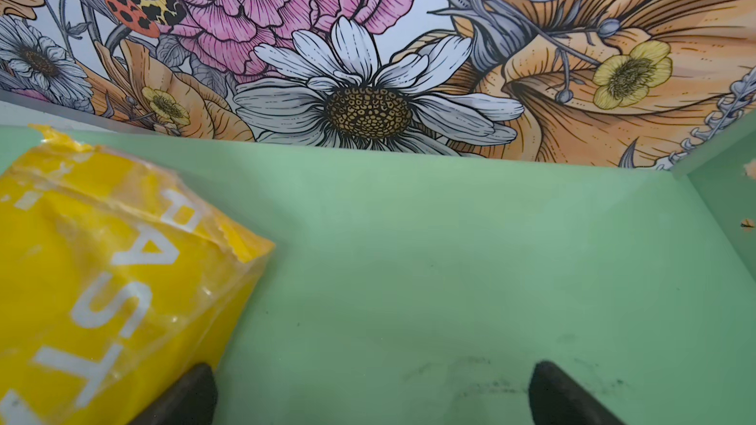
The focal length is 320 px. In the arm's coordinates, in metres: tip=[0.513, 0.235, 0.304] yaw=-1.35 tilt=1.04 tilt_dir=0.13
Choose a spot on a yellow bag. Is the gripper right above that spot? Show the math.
Yellow bag: at (88, 281)
Spot straight below the gripper: (362, 385)
Offset right in the image: about -0.092 m
Offset up in the image: about 0.028 m
Image right, in the arm's axes = (cos(yaw), sin(yaw)) = (cos(-1.35), sin(-1.35)) = (0.219, -0.976)
Image up, in the arm's axes = (-sin(yaw), cos(yaw)) = (0.976, 0.219)
Move = offset right * image right + offset up * image up = -0.092 * (0.219, -0.976) + 0.028 * (0.976, 0.219) = (0.007, 0.096) m
New position = tip + move = (0.513, 0.235) + (0.007, 0.096) = (0.520, 0.331) m
Distance to move = sqrt(0.007^2 + 0.096^2) = 0.096 m
Lined up (within 0.02 m)? 0.096 >= 0.02, so no
